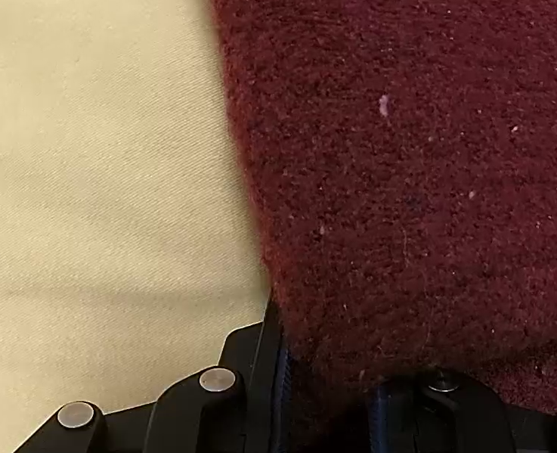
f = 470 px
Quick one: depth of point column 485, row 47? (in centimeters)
Roughly 8.6 centimeters from the viewpoint.

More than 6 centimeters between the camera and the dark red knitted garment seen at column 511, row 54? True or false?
true

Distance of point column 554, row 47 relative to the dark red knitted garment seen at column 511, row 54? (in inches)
roughly 0.5 inches

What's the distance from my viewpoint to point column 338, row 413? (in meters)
Maybe 0.085 meters.

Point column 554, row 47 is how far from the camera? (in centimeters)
It's 8.6 centimeters away.

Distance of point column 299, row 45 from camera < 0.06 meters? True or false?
false

